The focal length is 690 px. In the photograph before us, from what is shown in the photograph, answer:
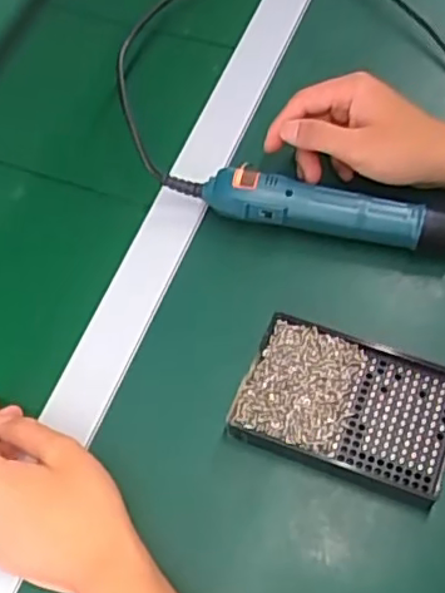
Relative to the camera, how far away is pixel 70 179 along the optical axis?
58.1 cm

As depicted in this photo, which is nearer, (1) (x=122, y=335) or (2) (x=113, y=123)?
(1) (x=122, y=335)

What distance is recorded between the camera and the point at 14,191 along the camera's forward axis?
0.567 metres

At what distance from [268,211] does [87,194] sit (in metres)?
0.160

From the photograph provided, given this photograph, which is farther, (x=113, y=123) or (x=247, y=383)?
(x=113, y=123)

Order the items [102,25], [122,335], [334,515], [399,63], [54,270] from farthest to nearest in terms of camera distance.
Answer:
[102,25]
[399,63]
[54,270]
[122,335]
[334,515]

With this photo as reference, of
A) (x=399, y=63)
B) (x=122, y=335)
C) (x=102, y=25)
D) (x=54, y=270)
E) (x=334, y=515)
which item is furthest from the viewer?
(x=102, y=25)

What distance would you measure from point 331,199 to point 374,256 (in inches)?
2.11

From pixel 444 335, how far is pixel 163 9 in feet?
1.235

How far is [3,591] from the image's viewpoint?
41.5 cm

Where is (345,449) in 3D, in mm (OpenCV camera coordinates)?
(78, 97, 433)

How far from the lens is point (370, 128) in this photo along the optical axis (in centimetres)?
49.7

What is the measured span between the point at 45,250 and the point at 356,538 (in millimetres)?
322

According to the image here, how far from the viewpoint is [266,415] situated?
441mm

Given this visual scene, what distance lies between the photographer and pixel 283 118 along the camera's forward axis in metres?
0.530

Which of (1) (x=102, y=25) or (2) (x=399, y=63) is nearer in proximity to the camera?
(2) (x=399, y=63)

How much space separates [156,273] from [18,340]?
116 millimetres

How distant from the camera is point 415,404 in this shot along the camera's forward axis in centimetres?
44.8

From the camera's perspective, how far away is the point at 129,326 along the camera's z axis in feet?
1.635

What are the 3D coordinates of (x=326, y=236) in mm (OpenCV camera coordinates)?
(77, -44, 521)

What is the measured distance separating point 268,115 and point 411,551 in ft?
1.204

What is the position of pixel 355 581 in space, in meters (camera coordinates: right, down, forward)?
(0.082, 0.176, 0.416)

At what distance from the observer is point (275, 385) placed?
0.450 metres
